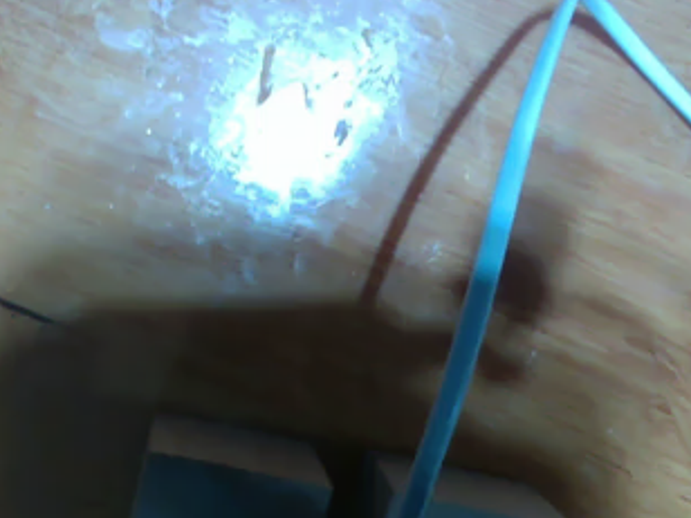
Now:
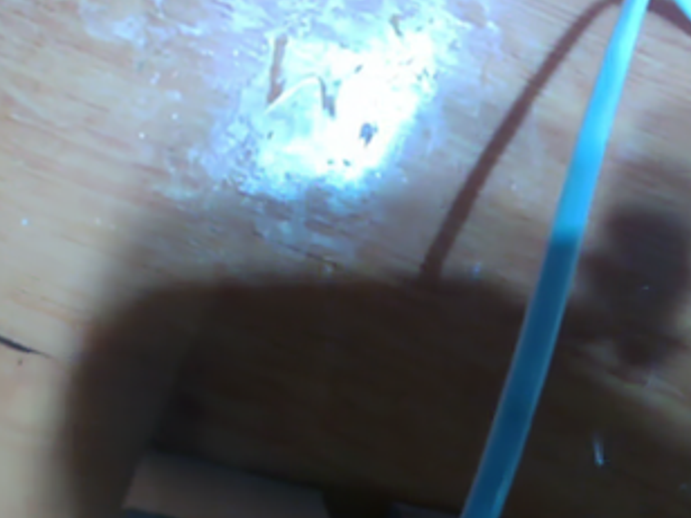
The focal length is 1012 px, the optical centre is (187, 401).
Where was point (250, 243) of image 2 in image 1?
[243, 225]
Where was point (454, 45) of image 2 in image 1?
[415, 55]
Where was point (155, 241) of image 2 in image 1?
[161, 223]
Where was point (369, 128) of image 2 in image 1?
[344, 126]
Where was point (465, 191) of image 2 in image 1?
[418, 176]
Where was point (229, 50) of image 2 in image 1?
[225, 58]
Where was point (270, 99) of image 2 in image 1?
[260, 101]
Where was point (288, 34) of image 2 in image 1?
[275, 45]
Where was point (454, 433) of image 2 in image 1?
[418, 388]
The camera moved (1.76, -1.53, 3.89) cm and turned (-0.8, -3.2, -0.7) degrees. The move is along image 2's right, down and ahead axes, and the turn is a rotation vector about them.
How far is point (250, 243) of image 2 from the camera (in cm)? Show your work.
In image 1: (243, 225)
Lens distortion: small
Corrected for the turn = (243, 225) rotated by (0.8, 3.2, 0.7) degrees = (302, 211)
Disparity in x = 302 - 250 = 52 px
Pixels from centre = 302 - 187 = 115 px
Depth = (focal length × move right - pixels from centre × move ahead) / disparity = (1012 × 1.76 - 115 × 3.89) / 52 = (1781.12 - 447.35) / 52 = 1333.77 / 52 = 25.6 cm
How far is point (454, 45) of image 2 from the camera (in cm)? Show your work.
In image 1: (415, 55)
Lens distortion: small
Corrected for the turn = (415, 55) rotated by (0.8, 3.2, 0.7) degrees = (481, 37)
Disparity in x = 481 - 454 = 27 px
Pixels from centre = 481 - 187 = 294 px
Depth = (focal length × move right - pixels from centre × move ahead) / disparity = (1012 × 1.76 - 294 × 3.89) / 27 = (1781.12 - 1143.66) / 27 = 637.46 / 27 = 23.6 cm
